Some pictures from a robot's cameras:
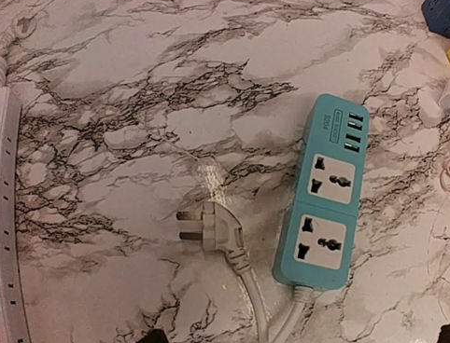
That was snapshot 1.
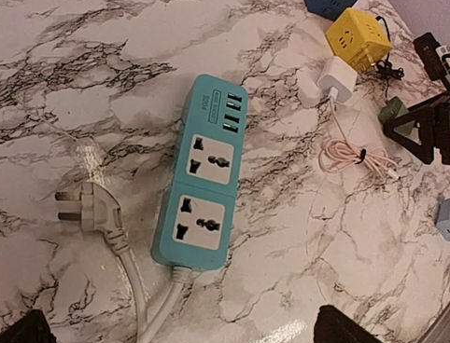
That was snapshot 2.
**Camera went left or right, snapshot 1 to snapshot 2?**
right

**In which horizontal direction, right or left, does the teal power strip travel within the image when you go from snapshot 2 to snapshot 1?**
right

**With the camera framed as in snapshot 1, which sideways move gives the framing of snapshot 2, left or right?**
right

